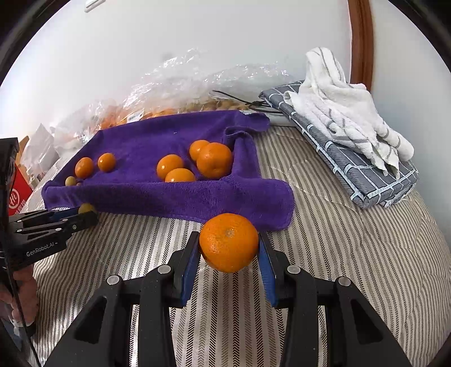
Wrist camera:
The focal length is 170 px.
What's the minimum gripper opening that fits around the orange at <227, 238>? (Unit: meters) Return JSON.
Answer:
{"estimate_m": 0.037}
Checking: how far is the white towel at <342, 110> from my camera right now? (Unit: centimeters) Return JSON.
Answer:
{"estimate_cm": 18.9}
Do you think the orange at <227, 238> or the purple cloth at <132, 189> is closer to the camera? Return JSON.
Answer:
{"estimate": "orange"}
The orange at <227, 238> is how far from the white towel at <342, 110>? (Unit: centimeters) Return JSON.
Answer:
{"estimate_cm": 23.4}
